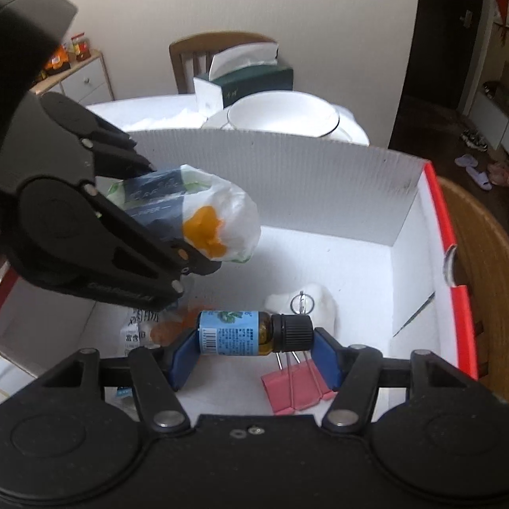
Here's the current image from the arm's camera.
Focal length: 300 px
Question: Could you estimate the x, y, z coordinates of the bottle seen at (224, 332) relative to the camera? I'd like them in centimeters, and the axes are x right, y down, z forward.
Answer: [-1.5, 3.1, 13.2]

